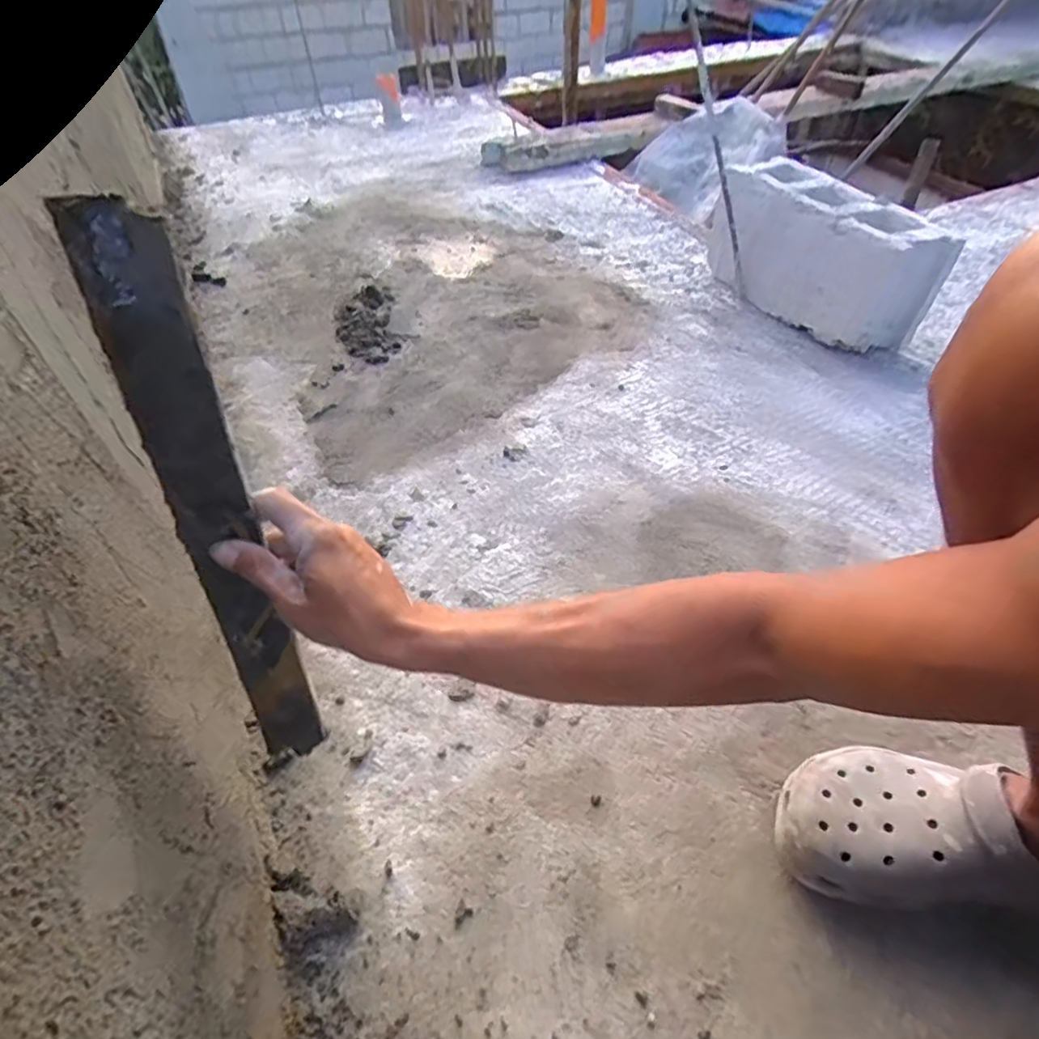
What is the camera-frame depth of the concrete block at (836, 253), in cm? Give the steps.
Opposite edges: (714, 209), (931, 305)
True size across the view ≈ 39.9 cm
Apparent size = √((931 - 714)² + (305 - 209)²) = 237 px
Focal length ≈ 620 px
Distance = focal length · true size / apparent size = 620 · 39.9 / 237 = 104.4 cm
